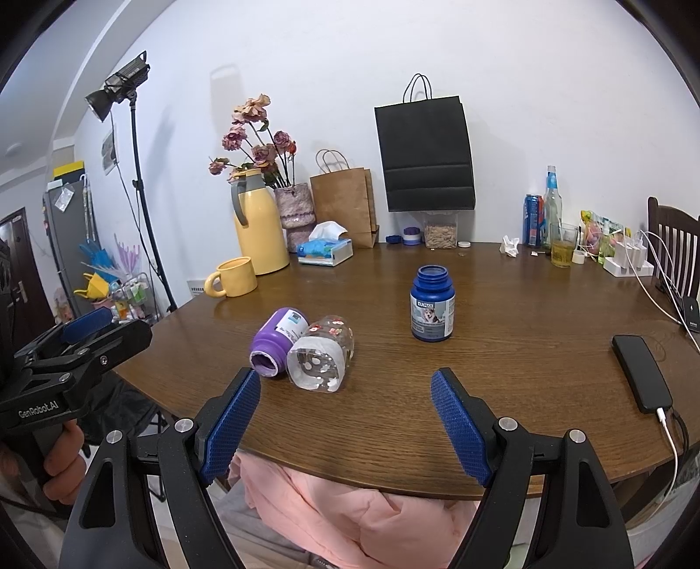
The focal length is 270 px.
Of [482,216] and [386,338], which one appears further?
[482,216]

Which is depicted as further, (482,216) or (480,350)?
(482,216)

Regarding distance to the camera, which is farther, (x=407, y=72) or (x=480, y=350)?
(x=407, y=72)

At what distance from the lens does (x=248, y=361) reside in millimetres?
385

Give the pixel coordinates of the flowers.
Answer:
[258,131]

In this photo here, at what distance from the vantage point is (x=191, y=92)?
0.868 meters

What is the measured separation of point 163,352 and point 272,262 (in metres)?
0.414

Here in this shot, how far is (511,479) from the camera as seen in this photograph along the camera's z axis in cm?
4.9

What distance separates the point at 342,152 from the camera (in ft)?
2.716

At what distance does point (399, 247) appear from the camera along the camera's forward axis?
82.1 cm

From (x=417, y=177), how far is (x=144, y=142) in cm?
163.5

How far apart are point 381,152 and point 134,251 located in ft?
6.355

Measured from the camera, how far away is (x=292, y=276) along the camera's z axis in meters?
0.715

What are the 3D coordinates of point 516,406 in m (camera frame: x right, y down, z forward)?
(0.188, 0.120, 0.236)

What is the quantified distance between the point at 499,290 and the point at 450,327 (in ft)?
0.662

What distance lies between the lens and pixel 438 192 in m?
0.666

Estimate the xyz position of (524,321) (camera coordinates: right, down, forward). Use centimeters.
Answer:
(29.1, 4.1, 37.1)

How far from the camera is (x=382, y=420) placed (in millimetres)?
261
